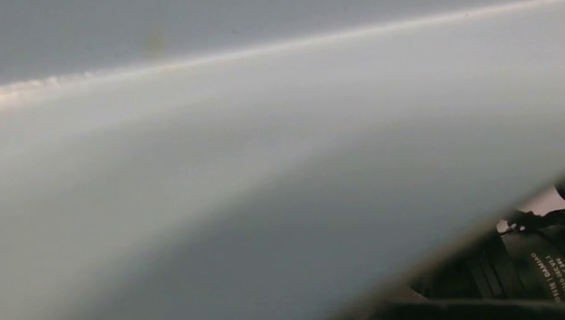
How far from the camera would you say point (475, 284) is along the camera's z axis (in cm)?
18.6

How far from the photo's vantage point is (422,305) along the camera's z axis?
1.30 inches

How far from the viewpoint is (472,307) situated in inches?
1.27

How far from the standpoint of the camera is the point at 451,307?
3.3 cm

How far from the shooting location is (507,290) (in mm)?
187
